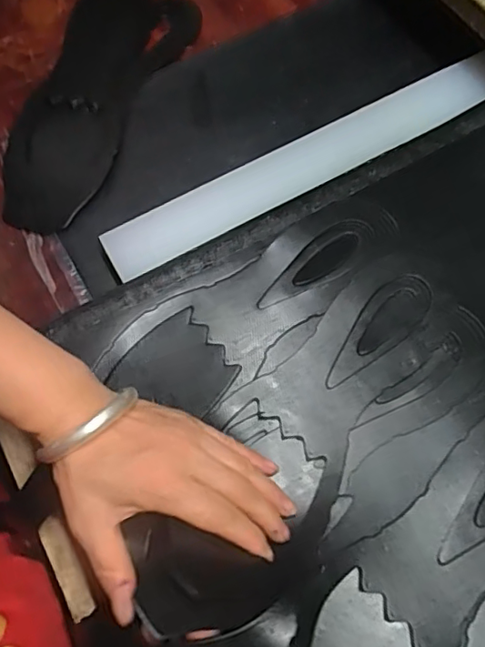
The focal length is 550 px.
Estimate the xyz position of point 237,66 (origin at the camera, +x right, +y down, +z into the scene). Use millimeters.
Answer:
(-6, -265, 558)

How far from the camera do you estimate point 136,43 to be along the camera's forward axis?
561 millimetres

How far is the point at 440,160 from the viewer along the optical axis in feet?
1.560

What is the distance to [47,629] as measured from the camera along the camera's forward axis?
40.7cm

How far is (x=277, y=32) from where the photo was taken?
0.570 meters

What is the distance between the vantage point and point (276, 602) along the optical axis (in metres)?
0.311

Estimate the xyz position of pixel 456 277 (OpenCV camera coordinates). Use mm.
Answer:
(164, -36, 432)

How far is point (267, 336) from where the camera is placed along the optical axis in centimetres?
42.1

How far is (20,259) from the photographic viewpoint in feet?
1.571

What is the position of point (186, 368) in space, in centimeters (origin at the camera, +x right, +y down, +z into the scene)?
(-4.2, 3.3, 41.0)

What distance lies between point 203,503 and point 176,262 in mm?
199

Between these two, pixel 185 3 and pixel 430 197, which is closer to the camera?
pixel 430 197

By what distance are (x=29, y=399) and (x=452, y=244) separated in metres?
0.331

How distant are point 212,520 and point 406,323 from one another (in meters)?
0.207

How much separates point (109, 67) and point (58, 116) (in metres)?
0.080

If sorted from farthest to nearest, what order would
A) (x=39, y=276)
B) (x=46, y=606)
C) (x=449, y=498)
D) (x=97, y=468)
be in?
(x=39, y=276) > (x=46, y=606) > (x=449, y=498) > (x=97, y=468)

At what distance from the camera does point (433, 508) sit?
0.374 meters

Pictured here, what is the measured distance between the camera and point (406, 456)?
0.385 metres

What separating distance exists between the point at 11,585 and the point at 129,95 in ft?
1.464

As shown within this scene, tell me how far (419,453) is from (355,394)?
5.7cm

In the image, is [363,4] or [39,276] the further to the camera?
[363,4]

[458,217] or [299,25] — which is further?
[299,25]

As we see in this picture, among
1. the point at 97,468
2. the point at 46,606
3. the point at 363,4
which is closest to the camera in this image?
the point at 97,468
